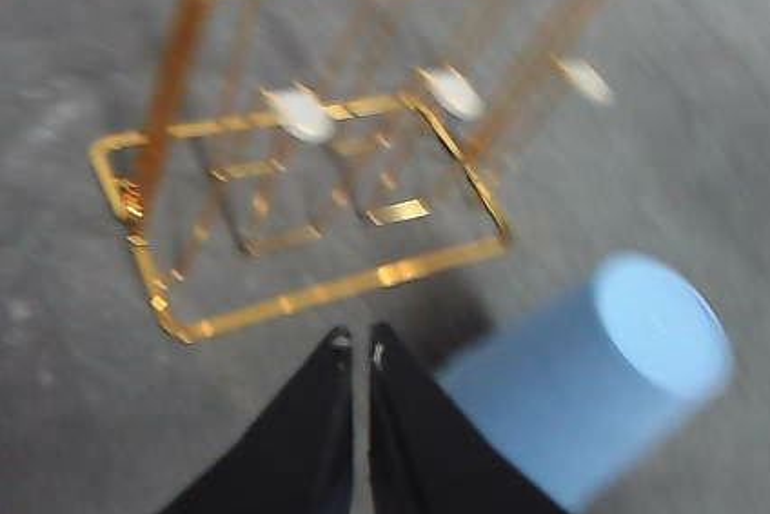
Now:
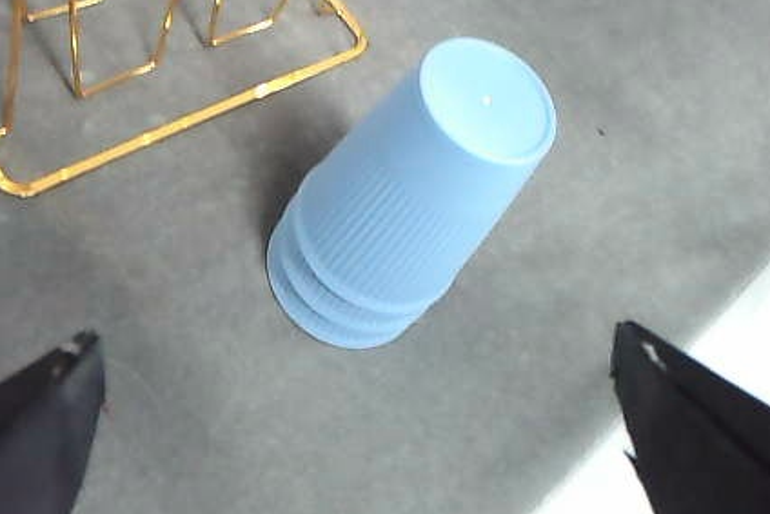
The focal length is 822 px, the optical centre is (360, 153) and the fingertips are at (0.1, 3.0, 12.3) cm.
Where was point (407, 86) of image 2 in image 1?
[578, 300]
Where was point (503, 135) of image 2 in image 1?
[678, 366]
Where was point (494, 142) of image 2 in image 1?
[670, 372]
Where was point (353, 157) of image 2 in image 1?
[512, 358]
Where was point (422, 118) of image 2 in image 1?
[595, 333]
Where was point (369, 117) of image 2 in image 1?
[526, 319]
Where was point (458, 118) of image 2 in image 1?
[635, 343]
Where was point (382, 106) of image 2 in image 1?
[541, 311]
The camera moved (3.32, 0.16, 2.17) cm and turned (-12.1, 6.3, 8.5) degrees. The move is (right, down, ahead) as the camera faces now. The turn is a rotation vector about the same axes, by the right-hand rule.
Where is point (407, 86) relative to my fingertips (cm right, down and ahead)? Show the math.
Same point in image 1: (578, 300)
Lens distortion: small
Corrected for the turn = (578, 300) rotated by (12.1, -6.3, -8.5) degrees = (488, 98)
Shift in x = 488 - 407 = 81 px
Pixels from centre = 488 - 360 = 128 px
Depth = (focal length × move right - pixels from centre × move ahead) / shift = (822 × 3.32 - 128 × 2.17) / 81 = (2729.04 - 277.76) / 81 = 2451.28 / 81 = 30.3 cm
Right of the camera = (x - centre x) × depth / focal length = (407 - 360) × 30.3 / 822 = 1.7 cm
Down from the camera = (y - centre y) × depth / focal length = (86 - 153) × 30.3 / 822 = -2.5 cm
Offset = (right, down, depth) - fingertips = (1.7, -2.5, 30.3) - (0.1, 3.0, 12.3) = (1.6, -5.5, 18.0) cm
Would the fingertips close on that exact spot? no
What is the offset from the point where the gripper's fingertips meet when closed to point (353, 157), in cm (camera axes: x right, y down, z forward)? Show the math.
Same point in image 1: (512, 358)
Lens distortion: small
Corrected for the turn = (512, 358) rotated by (12.1, -6.3, -8.5) degrees = (432, 162)
Shift in x = 432 - 353 = 79 px
Pixels from centre = 432 - 360 = 72 px
Depth = (focal length × move right - pixels from centre × move ahead) / shift = (822 × 3.32 - 72 × 2.17) / 79 = (2729.04 - 156.24) / 79 = 2572.8 / 79 = 32.6 cm
Right of the camera = (x - centre x) × depth / focal length = (353 - 360) × 32.6 / 822 = -0.3 cm
Down from the camera = (y - centre y) × depth / focal length = (157 - 153) × 32.6 / 822 = 0.2 cm
Offset = (right, down, depth) - fingertips = (-0.3, 0.2, 32.6) - (0.1, 3.0, 12.3) = (-0.4, -2.8, 20.3) cm
Would the fingertips close on that exact spot? no
